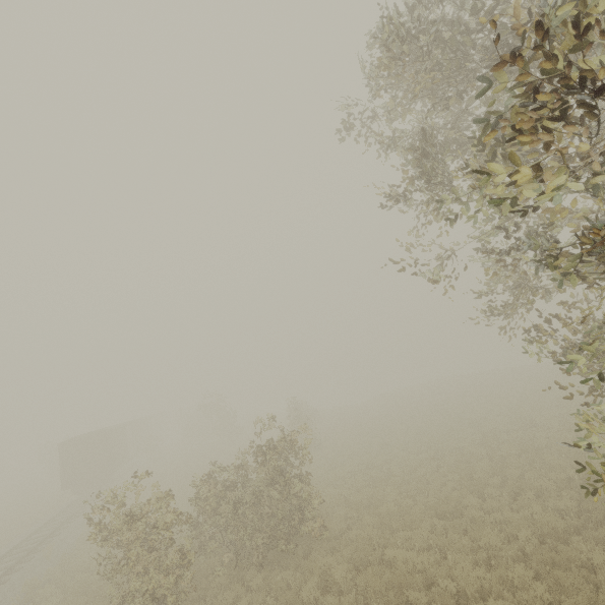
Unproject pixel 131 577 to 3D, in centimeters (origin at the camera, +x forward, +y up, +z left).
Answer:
(912, -767, 477)

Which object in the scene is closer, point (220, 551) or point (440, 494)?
point (220, 551)

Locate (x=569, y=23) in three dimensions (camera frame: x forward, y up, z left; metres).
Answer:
(2.33, 2.00, -1.93)

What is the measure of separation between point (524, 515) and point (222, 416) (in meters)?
33.8

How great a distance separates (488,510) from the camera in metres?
11.4

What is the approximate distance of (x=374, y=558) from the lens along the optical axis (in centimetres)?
1004

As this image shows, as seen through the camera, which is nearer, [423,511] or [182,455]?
[423,511]

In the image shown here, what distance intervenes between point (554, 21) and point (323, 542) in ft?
45.3

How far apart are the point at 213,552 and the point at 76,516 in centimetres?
1607

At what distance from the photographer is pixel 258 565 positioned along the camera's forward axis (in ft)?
36.7

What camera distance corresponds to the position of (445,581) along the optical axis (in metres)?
8.12

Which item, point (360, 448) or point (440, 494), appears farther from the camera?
point (360, 448)

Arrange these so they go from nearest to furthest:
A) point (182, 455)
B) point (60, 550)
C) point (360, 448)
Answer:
1. point (60, 550)
2. point (360, 448)
3. point (182, 455)

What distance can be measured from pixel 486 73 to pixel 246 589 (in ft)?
49.1

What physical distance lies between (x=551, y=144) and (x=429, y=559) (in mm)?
11305

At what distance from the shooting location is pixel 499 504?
36.7 ft

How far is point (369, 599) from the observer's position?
332 inches

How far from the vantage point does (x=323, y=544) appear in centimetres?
1131

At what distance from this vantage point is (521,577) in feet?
24.9

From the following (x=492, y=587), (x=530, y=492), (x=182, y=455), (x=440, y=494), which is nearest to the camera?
(x=492, y=587)
